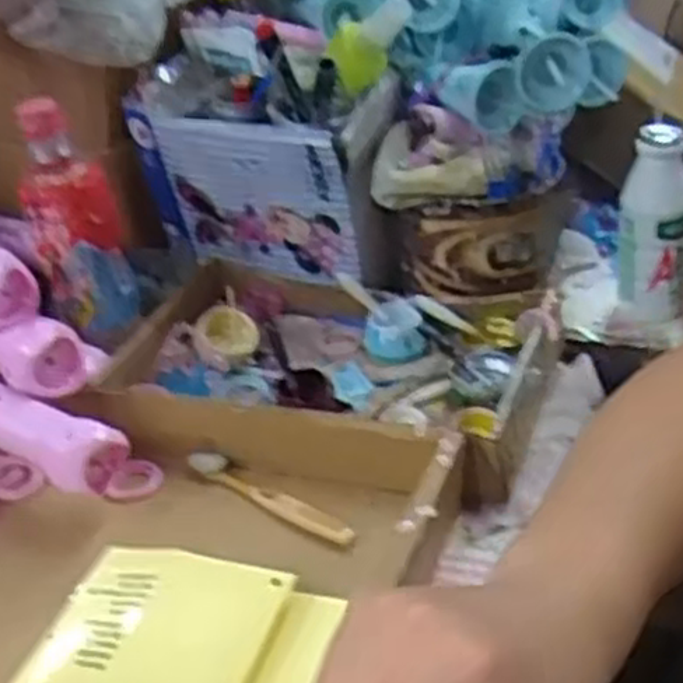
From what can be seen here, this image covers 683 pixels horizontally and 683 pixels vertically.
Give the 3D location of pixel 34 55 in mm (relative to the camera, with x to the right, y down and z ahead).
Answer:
(-216, -200, 740)

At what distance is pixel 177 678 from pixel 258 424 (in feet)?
0.597

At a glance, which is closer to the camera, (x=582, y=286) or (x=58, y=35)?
(x=58, y=35)

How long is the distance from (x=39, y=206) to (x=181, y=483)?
0.210 metres

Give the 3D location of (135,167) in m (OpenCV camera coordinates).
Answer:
(-0.159, -0.133, 0.803)

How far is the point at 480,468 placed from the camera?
0.607 meters

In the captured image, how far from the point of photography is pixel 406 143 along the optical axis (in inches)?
29.85

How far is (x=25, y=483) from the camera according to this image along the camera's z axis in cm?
67.2

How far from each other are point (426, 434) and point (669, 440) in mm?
230

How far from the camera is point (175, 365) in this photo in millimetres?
737

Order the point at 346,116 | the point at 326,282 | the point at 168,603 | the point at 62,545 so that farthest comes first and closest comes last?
the point at 326,282
the point at 346,116
the point at 62,545
the point at 168,603

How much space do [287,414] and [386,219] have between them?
0.196 meters

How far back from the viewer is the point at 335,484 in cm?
64.3

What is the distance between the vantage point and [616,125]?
0.898 meters

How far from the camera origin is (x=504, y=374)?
0.708 metres

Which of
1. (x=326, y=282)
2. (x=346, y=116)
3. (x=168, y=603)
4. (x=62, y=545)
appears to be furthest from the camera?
(x=326, y=282)

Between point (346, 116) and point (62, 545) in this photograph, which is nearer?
point (62, 545)

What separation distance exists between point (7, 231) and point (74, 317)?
115mm

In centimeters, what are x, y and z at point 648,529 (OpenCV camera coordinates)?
(11.1, 6.8, 35.9)

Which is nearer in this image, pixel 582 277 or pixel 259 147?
pixel 259 147

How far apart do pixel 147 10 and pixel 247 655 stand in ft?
1.463

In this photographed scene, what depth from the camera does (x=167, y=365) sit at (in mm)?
737

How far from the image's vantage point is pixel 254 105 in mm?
728
